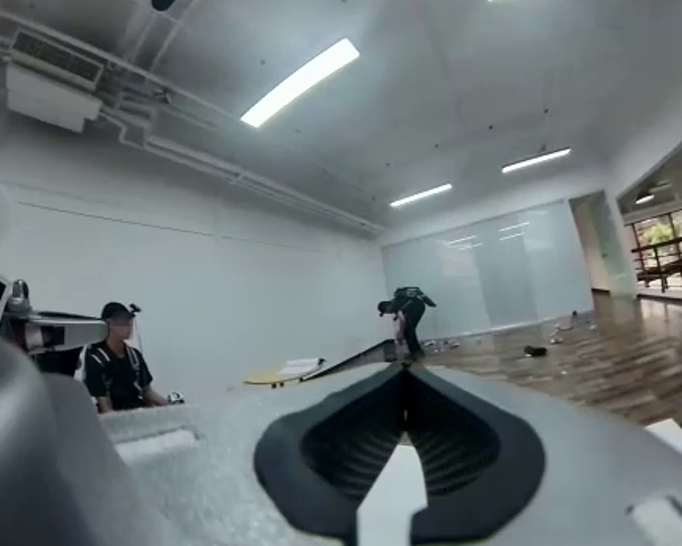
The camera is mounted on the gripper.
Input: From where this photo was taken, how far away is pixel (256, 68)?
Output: 188 cm
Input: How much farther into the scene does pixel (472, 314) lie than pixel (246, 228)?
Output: 97 cm
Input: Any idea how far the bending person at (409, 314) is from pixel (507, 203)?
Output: 277 cm
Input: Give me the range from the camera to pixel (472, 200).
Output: 395 cm
